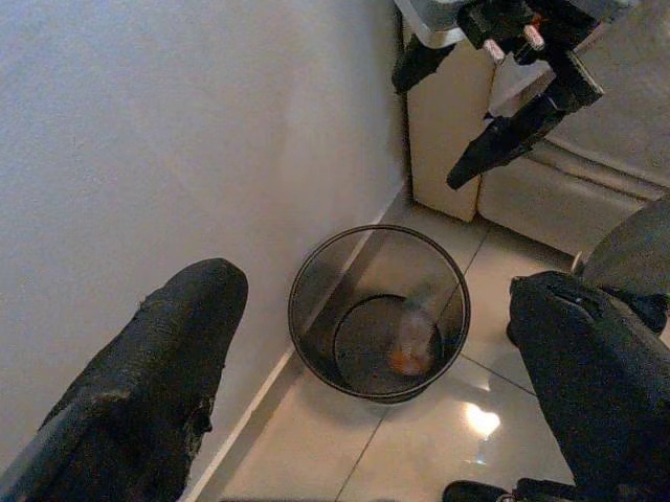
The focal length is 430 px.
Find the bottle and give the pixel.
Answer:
(410, 337)

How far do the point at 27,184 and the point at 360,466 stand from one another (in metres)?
0.640

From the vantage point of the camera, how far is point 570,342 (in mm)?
79

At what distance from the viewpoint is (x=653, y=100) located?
459 millimetres

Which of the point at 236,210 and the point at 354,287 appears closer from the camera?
the point at 236,210

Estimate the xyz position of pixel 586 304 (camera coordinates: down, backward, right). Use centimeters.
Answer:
(1.0, -7.8, 4.6)

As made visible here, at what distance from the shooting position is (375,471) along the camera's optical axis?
27.70 inches

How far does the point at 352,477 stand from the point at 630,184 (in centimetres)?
60.7

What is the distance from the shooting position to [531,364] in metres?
0.092

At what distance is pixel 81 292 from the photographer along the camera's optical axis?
1.100 feet

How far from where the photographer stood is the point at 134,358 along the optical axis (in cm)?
6.3

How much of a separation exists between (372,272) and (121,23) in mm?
615

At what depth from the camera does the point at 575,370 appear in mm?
78

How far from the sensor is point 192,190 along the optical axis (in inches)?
15.44

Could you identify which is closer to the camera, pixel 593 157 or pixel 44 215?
pixel 44 215

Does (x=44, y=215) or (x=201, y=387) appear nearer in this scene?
(x=201, y=387)

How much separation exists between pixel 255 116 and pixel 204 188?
0.090m

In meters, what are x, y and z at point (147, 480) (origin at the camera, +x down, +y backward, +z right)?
(0.035, -0.065, -0.029)
